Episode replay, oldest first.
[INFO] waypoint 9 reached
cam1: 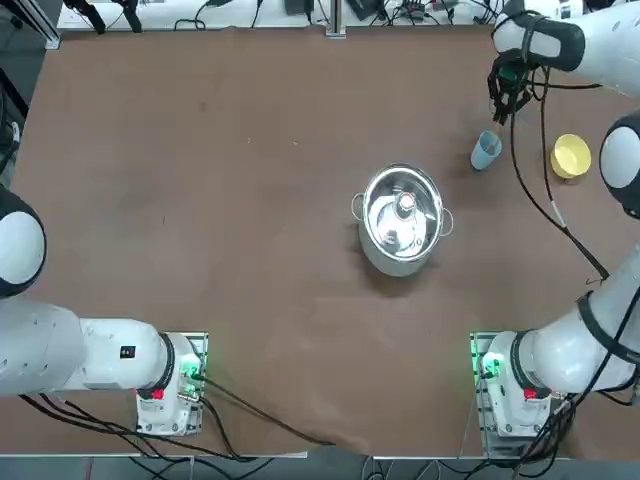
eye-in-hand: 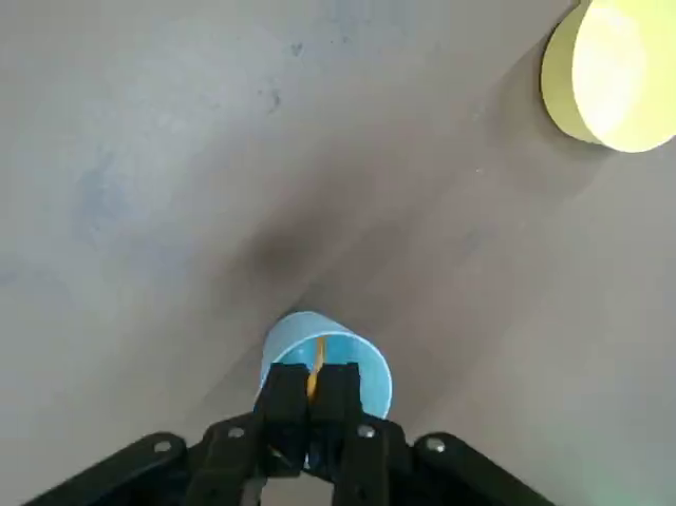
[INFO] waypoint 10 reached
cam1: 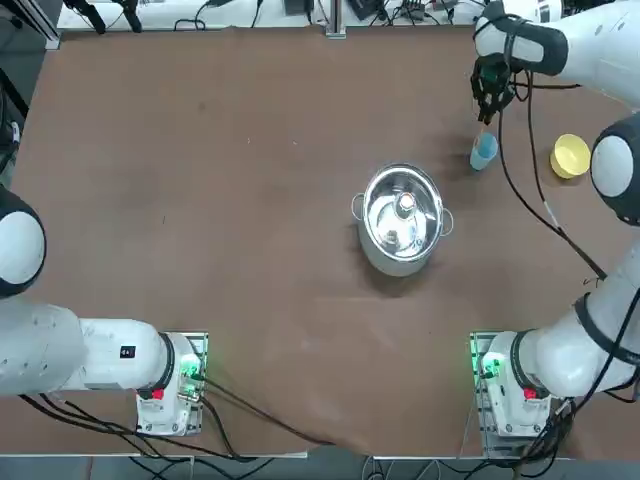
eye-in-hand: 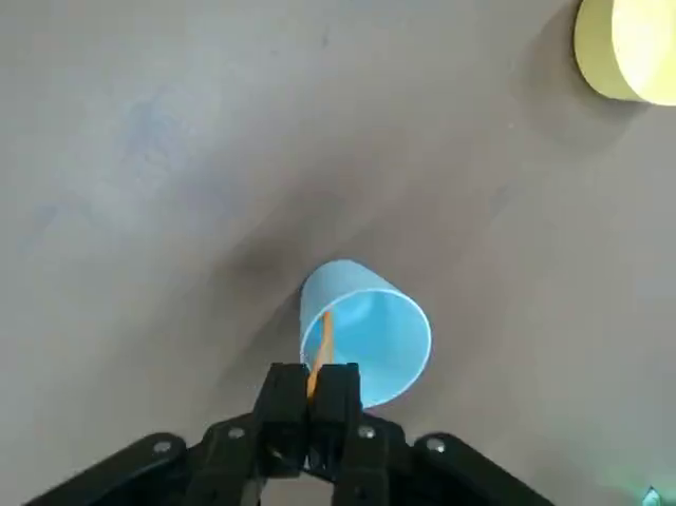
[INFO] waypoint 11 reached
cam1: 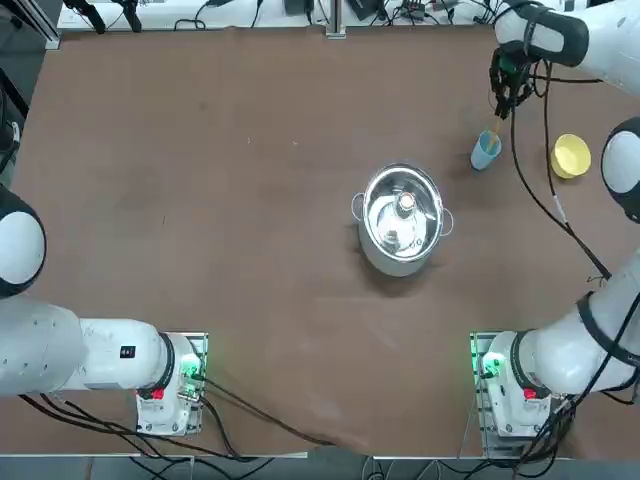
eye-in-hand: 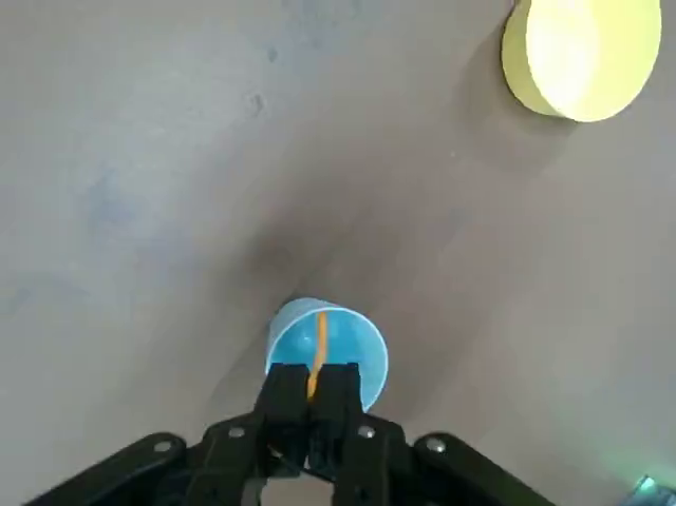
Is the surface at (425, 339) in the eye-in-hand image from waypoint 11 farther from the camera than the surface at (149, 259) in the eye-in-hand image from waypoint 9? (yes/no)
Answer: yes
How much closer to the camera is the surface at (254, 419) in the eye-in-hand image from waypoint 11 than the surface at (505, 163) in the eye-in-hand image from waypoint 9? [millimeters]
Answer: 206 millimeters
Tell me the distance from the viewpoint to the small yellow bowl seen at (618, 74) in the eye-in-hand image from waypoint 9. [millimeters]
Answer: approximately 315 millimeters
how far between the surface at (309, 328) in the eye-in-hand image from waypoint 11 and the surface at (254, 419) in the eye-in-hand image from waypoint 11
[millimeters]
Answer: approximately 216 millimeters
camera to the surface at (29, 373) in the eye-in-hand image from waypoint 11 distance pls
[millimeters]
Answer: approximately 281 millimeters
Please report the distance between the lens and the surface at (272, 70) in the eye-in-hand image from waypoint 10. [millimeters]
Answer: approximately 260 millimeters
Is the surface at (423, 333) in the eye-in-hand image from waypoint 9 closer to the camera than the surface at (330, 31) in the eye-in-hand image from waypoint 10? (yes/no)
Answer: no
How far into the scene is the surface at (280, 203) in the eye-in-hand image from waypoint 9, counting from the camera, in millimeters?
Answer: approximately 278 millimeters
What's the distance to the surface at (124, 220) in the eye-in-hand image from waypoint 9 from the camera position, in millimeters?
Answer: approximately 257 millimeters
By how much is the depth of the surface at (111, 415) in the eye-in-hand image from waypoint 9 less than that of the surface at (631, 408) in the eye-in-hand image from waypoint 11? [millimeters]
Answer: 167 millimeters
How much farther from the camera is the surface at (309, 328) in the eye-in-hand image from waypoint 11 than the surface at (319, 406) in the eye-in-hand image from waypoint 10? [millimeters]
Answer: 205 millimeters
